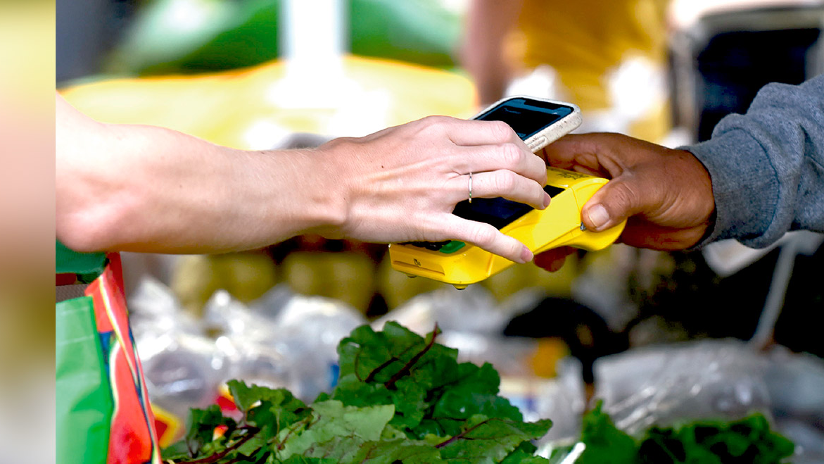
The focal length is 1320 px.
distance from camera to the ribbed cuff of sleeve (m)?
0.955 metres
